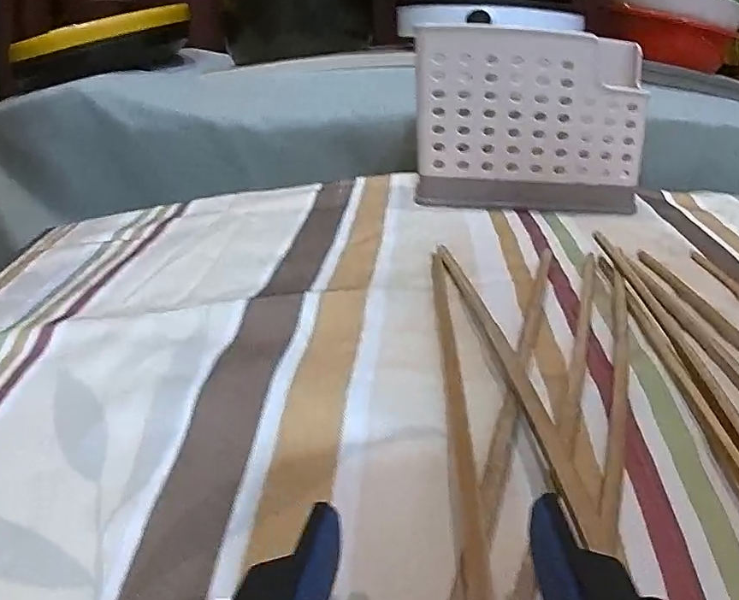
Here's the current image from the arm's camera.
Camera-to-spot at pixel column 233, row 173 range?
Answer: 56.8 cm
Which lies at the greater depth: the spot at pixel column 677, row 420 or the spot at pixel column 38, row 344?
Answer: The spot at pixel column 38, row 344
Is the spot at pixel column 576, row 95 or the spot at pixel column 45, row 198 the nearer one?
Answer: The spot at pixel column 576, row 95
